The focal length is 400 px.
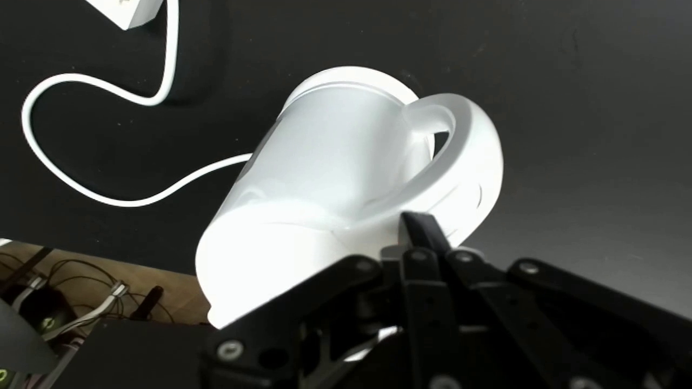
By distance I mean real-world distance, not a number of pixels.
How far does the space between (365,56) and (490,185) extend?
0.568 feet

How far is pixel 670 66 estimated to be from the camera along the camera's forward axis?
0.28m

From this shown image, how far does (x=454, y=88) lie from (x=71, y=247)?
51.9 cm

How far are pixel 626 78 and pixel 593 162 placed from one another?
0.07 meters

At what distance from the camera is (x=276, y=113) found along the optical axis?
349mm

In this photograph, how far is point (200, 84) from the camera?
346mm

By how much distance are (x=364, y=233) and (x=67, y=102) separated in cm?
36.4

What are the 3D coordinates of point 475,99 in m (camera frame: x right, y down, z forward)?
(0.100, -0.077, 0.312)

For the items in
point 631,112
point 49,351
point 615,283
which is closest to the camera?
point 631,112

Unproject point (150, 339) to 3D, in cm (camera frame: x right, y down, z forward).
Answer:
(-40.4, 29.3, 81.2)

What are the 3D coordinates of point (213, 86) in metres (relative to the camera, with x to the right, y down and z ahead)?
(-0.117, -0.096, 0.346)

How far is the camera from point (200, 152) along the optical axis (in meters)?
0.39

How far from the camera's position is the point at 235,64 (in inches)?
12.98

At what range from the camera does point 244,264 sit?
7.71 inches

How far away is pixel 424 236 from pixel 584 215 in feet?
0.93

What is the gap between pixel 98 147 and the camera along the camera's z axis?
0.41 metres

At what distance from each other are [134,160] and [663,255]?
0.52m

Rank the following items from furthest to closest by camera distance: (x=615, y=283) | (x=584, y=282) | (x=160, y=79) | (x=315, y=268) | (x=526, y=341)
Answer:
(x=615, y=283) > (x=160, y=79) > (x=315, y=268) > (x=584, y=282) > (x=526, y=341)

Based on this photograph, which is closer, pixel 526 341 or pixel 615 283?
pixel 526 341

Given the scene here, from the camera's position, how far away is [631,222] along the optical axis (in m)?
0.35

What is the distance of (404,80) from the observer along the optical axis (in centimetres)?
31.3

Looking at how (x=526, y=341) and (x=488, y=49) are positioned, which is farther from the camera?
(x=488, y=49)

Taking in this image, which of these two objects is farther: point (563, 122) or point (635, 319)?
point (563, 122)
